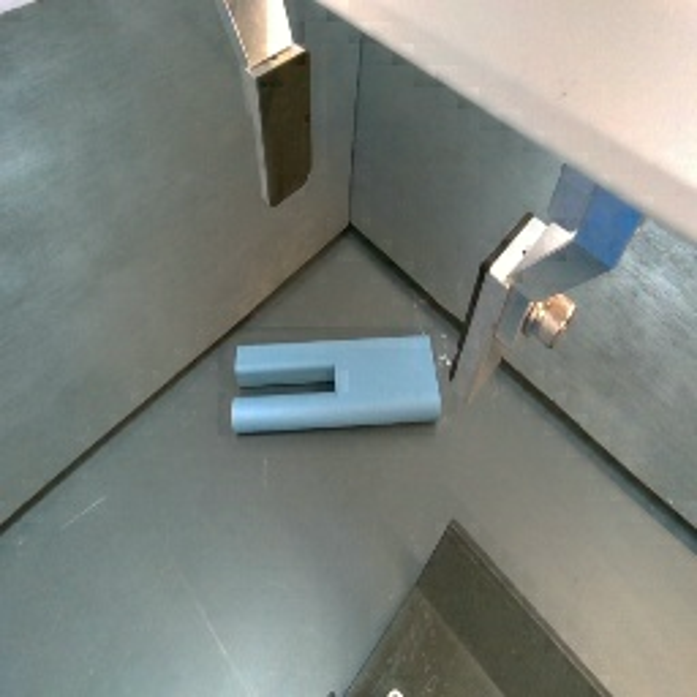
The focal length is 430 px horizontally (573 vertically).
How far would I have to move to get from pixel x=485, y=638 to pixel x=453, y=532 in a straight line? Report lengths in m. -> roughly 0.047 meters
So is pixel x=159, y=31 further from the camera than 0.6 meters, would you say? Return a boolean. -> false
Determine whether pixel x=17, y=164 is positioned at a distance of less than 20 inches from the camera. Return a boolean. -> true
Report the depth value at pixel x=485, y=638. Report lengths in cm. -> roughly 23.9 centimeters
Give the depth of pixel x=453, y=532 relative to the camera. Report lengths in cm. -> roughly 24.8 centimeters
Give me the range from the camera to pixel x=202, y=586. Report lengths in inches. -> roughly 10.5 inches
